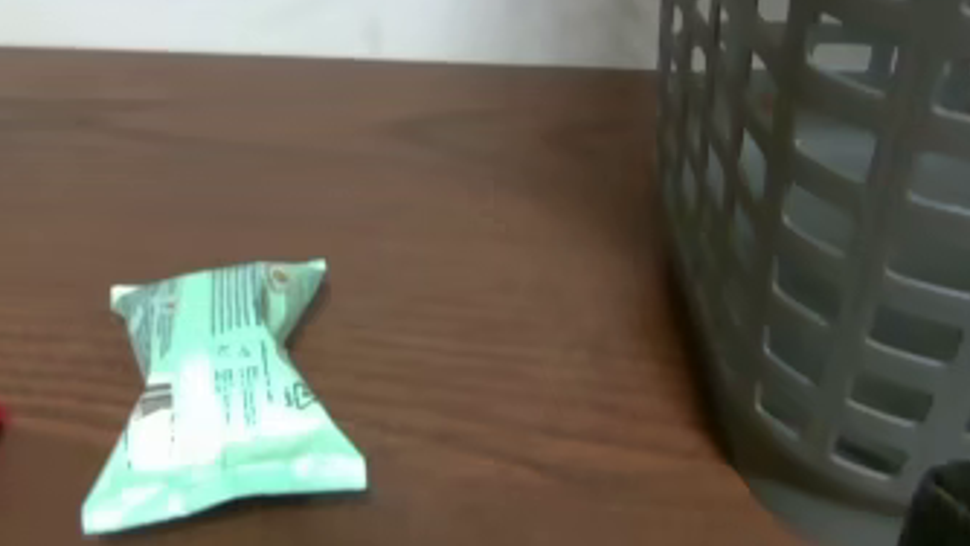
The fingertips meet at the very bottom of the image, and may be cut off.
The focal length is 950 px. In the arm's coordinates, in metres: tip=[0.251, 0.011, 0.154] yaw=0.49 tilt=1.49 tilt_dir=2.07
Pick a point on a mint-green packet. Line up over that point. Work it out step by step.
Mint-green packet: pixel (227, 434)
Going straight down, the gripper lands: below the image
Offset right in the image: about -0.041 m
Offset up in the image: about 0.152 m
Image right, in the arm's axes = (cos(yaw), sin(yaw)) = (cos(0.49), sin(0.49)) = (0.882, 0.471)
Image up, in the arm's axes = (-sin(yaw), cos(yaw)) = (-0.471, 0.882)
Move = offset right * image right + offset up * image up = -0.041 * (0.882, 0.471) + 0.152 * (-0.471, 0.882) = (-0.108, 0.115) m
New position = tip + move = (0.251, 0.011) + (-0.108, 0.115) = (0.143, 0.126) m
Distance to move = sqrt((-0.108)^2 + 0.115^2) = 0.158 m
Lined up already (within 0.02 m)? 0.158 >= 0.02, so no
